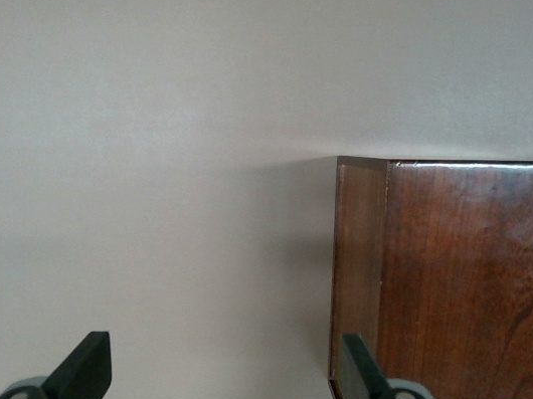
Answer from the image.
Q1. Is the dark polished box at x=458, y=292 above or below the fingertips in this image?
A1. Above

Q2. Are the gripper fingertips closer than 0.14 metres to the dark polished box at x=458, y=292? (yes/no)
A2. No

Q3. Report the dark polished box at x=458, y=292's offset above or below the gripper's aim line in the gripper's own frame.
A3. Down by 0.036 metres

